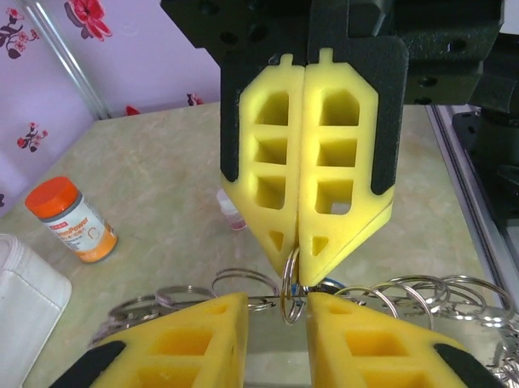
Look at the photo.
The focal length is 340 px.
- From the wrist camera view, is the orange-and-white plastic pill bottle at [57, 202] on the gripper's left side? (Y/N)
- Y.
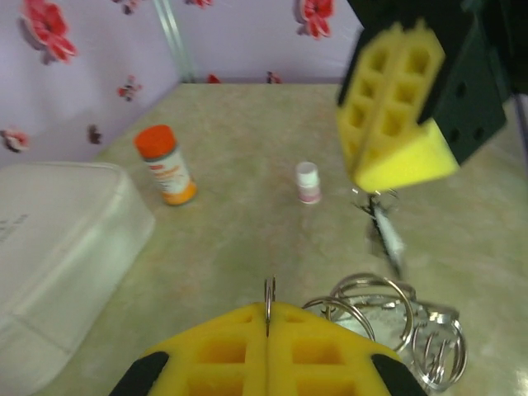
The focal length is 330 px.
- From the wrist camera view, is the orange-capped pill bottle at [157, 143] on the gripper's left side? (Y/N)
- Y.
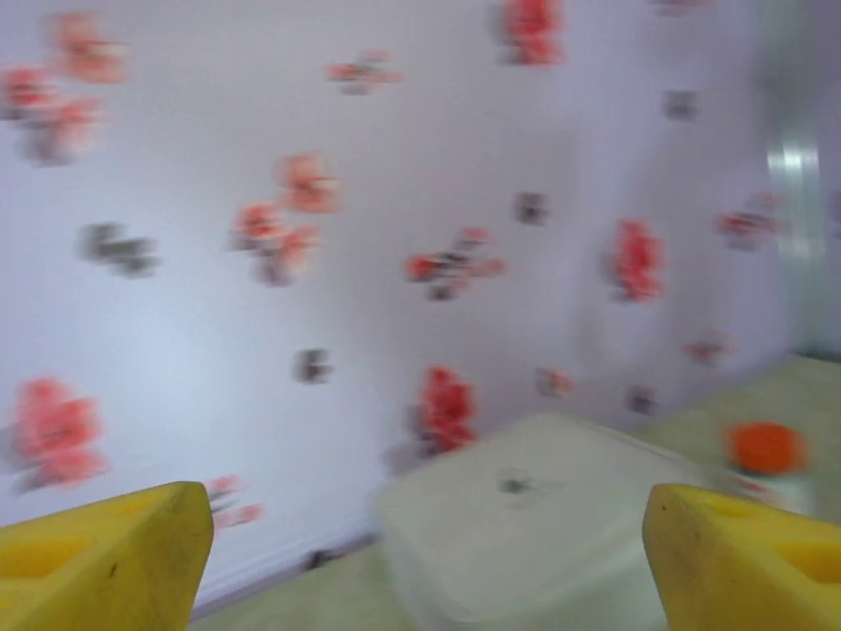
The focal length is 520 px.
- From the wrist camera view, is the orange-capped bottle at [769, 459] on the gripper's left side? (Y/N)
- N.
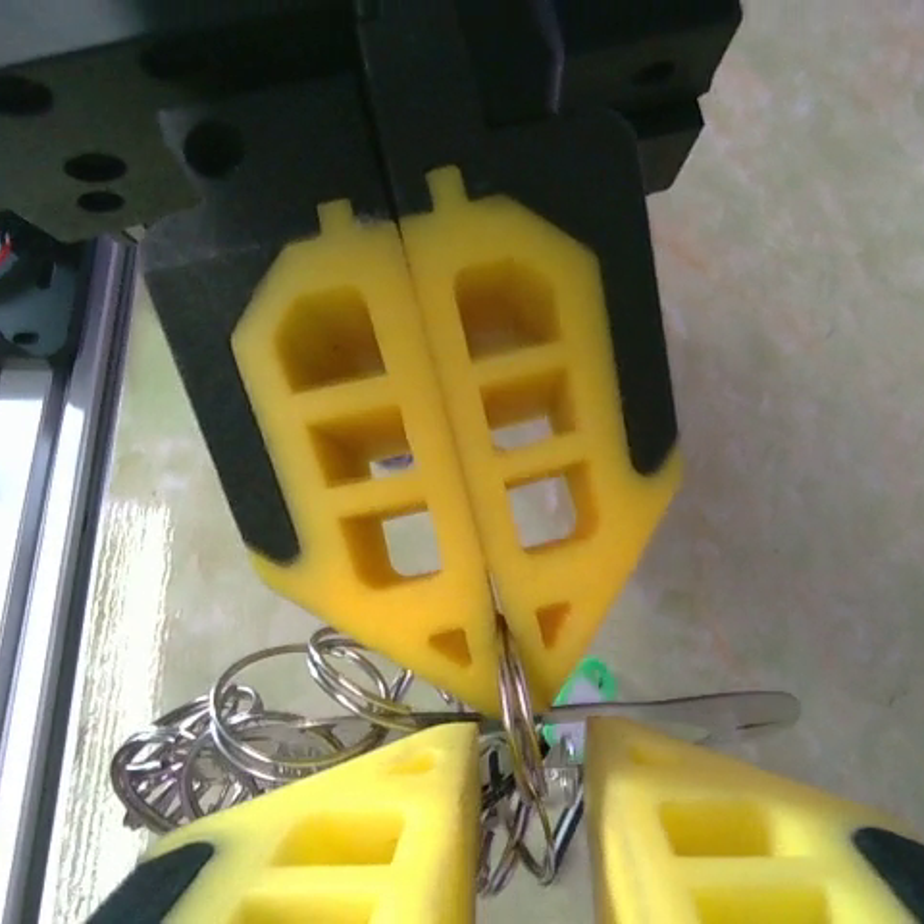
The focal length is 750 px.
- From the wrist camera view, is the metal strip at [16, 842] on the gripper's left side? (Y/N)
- Y.
